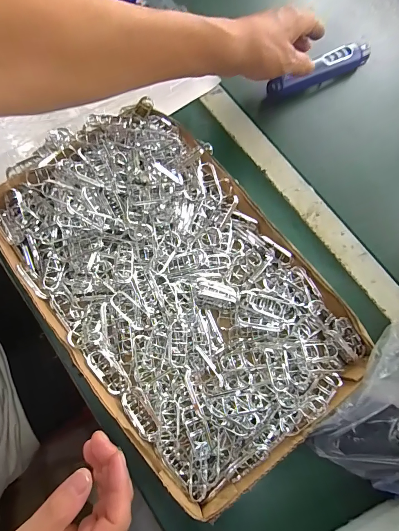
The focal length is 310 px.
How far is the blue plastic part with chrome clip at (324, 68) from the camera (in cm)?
45.6
